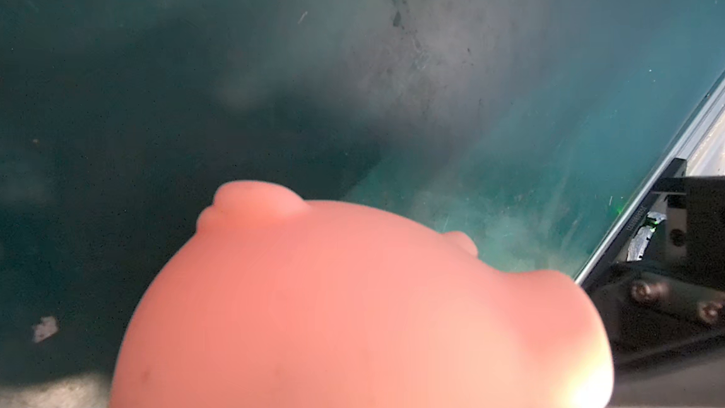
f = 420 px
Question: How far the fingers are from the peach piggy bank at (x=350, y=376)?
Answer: 25 millimetres

